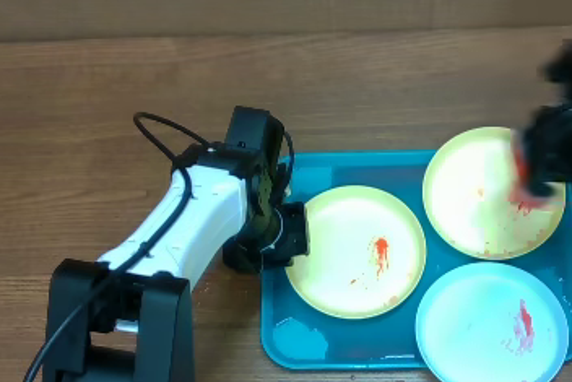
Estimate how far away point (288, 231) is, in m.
0.855
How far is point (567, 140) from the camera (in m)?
0.719
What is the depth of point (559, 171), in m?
0.720
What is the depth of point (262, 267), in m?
0.865
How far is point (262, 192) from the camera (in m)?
0.707
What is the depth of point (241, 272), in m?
0.872
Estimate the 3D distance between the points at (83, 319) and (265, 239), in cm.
32.4
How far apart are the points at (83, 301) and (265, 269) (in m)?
0.375
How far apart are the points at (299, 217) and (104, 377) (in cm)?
38.5
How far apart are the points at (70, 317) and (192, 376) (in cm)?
9.9
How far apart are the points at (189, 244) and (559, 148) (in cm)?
37.4
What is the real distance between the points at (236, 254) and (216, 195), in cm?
23.5
